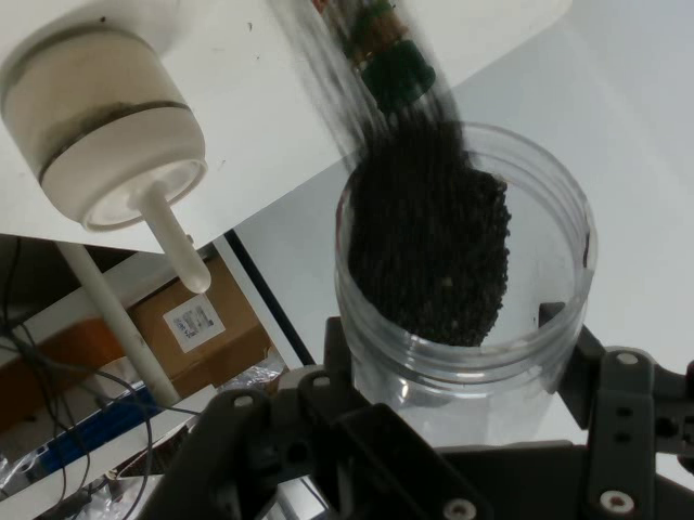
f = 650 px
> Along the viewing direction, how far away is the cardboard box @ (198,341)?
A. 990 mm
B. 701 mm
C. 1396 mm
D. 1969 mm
C
